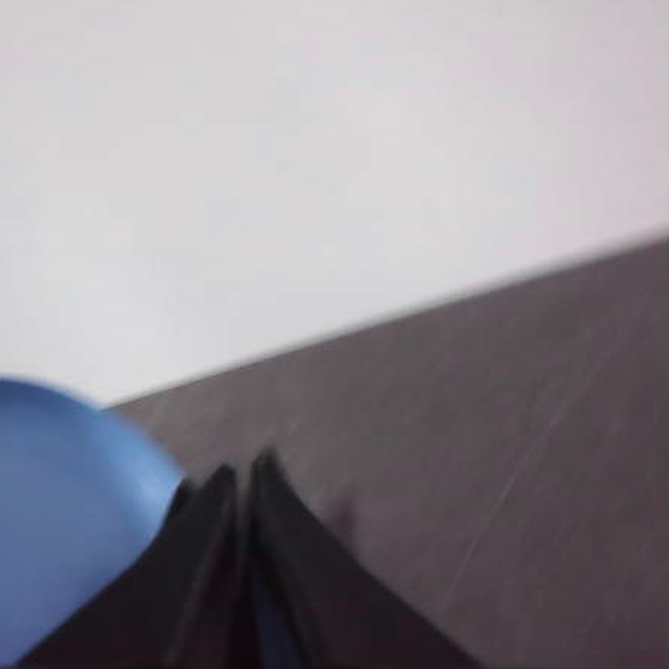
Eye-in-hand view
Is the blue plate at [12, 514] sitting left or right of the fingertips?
Left.
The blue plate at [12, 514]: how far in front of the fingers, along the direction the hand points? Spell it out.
Nineteen centimetres.
